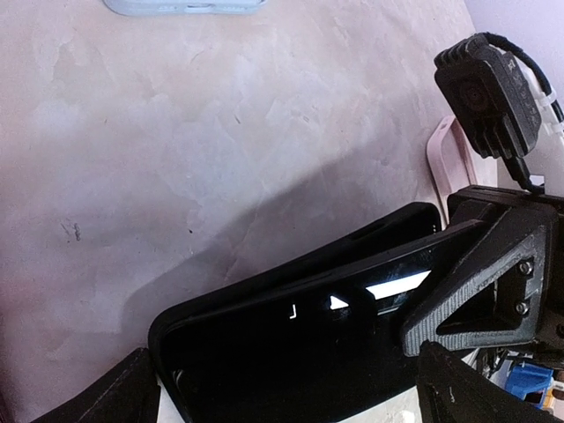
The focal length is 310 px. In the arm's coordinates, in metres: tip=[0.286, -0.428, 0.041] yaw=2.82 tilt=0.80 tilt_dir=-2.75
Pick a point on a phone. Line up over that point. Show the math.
Phone: at (292, 352)
Where the gripper would land: (273, 359)
Error right in the picture ≈ 0.006 m
Error up in the picture ≈ 0.001 m
Picture right, in the arm's axes = (cos(yaw), sin(yaw)) = (cos(2.82), sin(2.82)) = (-0.949, 0.316)
Picture up, in the arm's axes = (-sin(yaw), cos(yaw)) = (-0.316, -0.949)
Move = error right × picture right + error up × picture up = 0.006 × (-0.949, 0.316) + 0.001 × (-0.316, -0.949) = (-0.006, 0.001) m
Goal = tip + move = (0.286, -0.428) + (-0.006, 0.001) = (0.280, -0.427) m
Length of the move = √((-0.006)² + 0.001²) = 0.006 m
Already lined up (within 0.02 m)? 0.006 < 0.02, so yes
